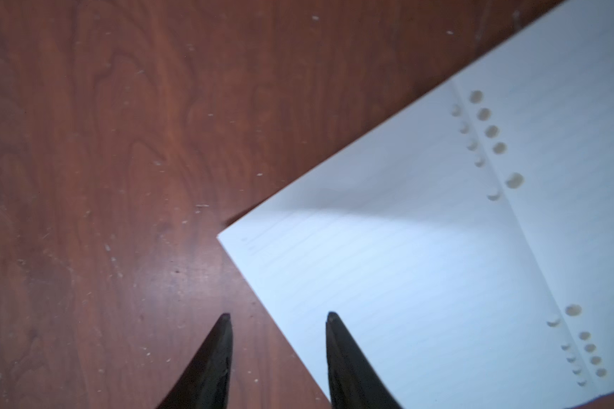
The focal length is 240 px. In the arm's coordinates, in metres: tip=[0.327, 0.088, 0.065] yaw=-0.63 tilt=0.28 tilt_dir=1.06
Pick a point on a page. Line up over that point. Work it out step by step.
Page: pixel (430, 278)
Where the gripper would land: (289, 265)
Gap right in the image ≈ 0.086 m
Gap up in the image ≈ -0.006 m
Image right, in the arm's axes = (cos(yaw), sin(yaw)) = (cos(-0.63), sin(-0.63)) = (0.808, -0.589)
Image up, in the arm's axes = (-sin(yaw), cos(yaw)) = (0.589, 0.808)
Move = gap right × image right + gap up × image up = 0.086 × (0.808, -0.589) + (-0.006) × (0.589, 0.808) = (0.066, -0.056) m
Target = tip + move = (0.327, 0.088) + (0.066, -0.056) = (0.393, 0.032) m
Distance to move = √(0.066² + (-0.056)²) = 0.087 m
Lined up before moving (within 0.02 m)? 0.087 ≥ 0.02, so no
